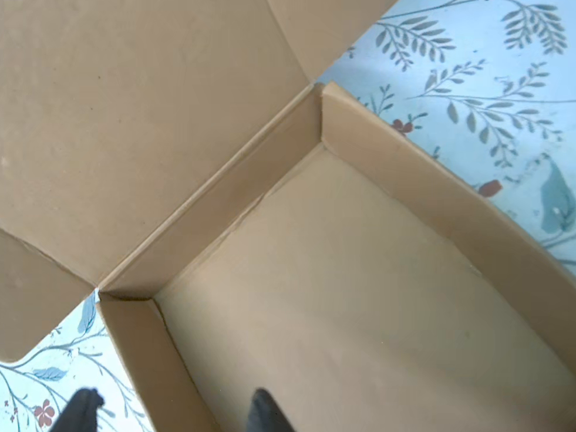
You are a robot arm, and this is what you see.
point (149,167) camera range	15.7 cm
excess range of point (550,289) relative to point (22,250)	3.7 cm
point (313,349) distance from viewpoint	21.5 cm
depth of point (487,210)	17.4 cm
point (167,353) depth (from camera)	21.0 cm
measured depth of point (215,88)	15.4 cm
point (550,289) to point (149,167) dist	15.3 cm
